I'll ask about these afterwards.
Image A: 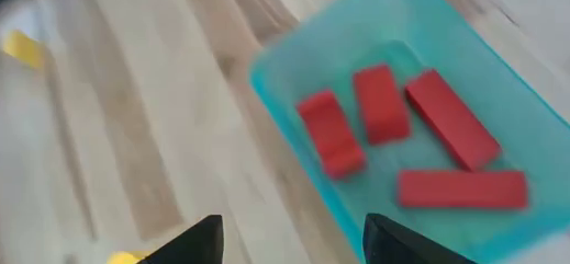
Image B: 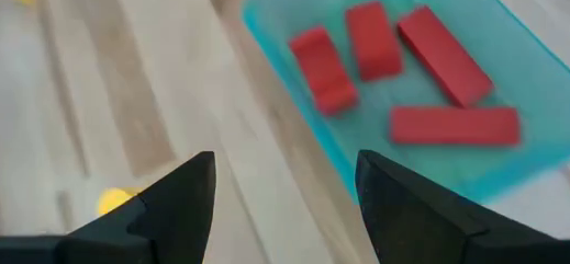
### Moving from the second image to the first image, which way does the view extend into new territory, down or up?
up

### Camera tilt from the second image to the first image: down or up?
up

